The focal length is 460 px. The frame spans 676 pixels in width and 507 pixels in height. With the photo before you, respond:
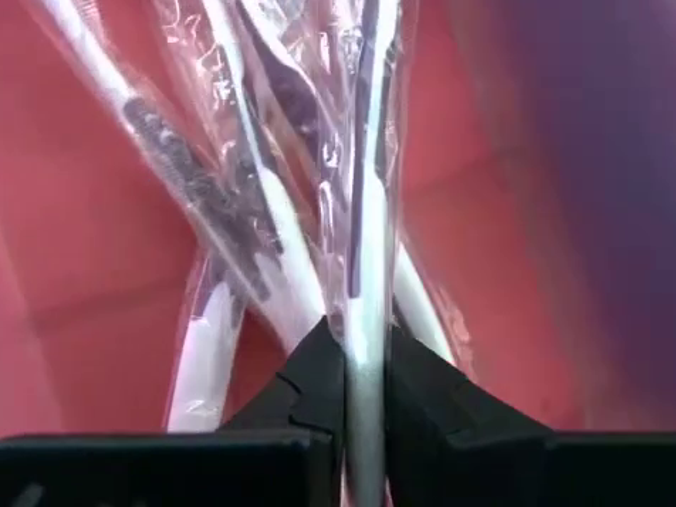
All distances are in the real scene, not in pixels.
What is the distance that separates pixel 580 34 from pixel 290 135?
9.3 centimetres

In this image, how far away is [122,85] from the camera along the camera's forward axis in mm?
125

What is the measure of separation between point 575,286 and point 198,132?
0.141 m

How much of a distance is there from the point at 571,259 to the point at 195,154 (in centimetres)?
13.4

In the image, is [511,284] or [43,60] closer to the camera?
[43,60]

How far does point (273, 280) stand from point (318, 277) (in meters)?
0.013

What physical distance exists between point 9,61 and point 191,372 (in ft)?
0.320

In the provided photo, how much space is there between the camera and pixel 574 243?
6.58 inches

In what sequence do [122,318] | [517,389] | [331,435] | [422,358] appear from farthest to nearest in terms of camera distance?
[517,389] > [122,318] > [422,358] > [331,435]

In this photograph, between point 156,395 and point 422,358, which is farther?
point 156,395

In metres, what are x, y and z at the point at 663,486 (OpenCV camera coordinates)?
(0.026, 0.018, 0.037)

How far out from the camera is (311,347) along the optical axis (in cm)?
8.8

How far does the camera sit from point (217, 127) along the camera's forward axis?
0.129m

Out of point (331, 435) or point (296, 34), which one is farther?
point (296, 34)

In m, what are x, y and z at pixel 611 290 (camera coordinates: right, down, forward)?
(0.093, 0.013, 0.161)

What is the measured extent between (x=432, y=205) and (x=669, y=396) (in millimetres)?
100

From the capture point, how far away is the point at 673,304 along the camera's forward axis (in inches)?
5.69

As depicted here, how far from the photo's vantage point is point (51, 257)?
11.6 centimetres

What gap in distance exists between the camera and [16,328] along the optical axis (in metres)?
0.112

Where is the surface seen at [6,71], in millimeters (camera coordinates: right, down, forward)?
(-90, -49, 119)

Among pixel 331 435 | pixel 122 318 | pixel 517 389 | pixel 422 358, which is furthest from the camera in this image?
pixel 517 389

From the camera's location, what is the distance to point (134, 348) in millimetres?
120

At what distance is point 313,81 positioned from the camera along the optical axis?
13.0 centimetres
